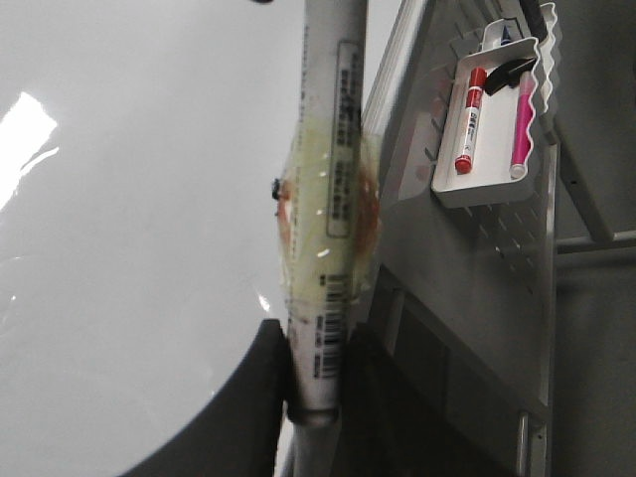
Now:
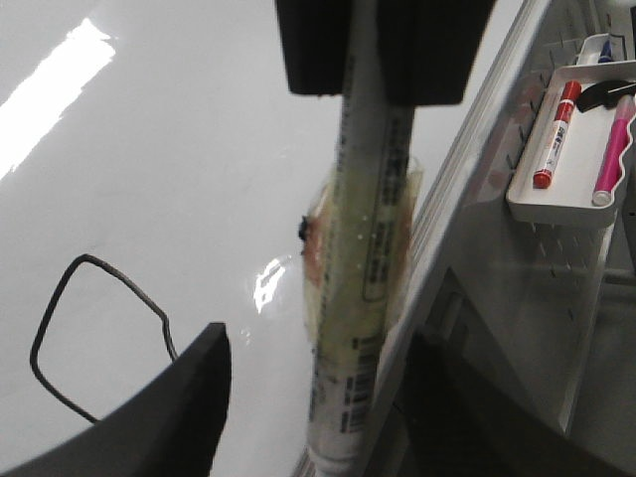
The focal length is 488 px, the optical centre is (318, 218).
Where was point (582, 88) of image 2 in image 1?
[487, 73]
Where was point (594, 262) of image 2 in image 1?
[543, 235]
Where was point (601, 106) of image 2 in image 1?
[506, 86]
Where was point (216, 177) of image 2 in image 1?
[110, 220]
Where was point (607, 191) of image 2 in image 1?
[521, 163]
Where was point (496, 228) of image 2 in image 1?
[428, 219]
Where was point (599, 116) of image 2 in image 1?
[506, 96]
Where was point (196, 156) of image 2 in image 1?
[86, 203]
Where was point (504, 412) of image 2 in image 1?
on the gripper
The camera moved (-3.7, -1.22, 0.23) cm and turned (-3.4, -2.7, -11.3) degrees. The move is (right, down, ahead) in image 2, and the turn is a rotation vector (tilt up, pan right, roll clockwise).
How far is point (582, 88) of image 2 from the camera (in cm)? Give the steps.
In image 1: (487, 73)
Lens distortion: small
Without the rotation = (487, 73) rotated by (3.4, 2.7, 11.3) degrees = (546, 78)
Disparity in x = 546 - 582 = -36 px
Pixels from centre = 546 - 318 = 228 px
Depth = (focal length × move right - pixels from centre × move ahead) / disparity = (488 × (-3.7) - 228 × 0.23) / (-36) = (-1805.6 - 52.44) / (-36) = -1858.04 / (-36) = 51.6 cm
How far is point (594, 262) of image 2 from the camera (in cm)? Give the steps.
In image 1: (543, 235)
Lens distortion: small
Without the rotation = (543, 235) rotated by (3.4, 2.7, 11.3) degrees = (566, 253)
Disparity in x = 566 - 594 = -28 px
Pixels from centre = 566 - 318 = 248 px
Depth = (focal length × move right - pixels from centre × move ahead) / disparity = (488 × (-3.7) - 248 × 0.23) / (-28) = (-1805.6 - 57.04) / (-28) = -1862.64 / (-28) = 66.5 cm
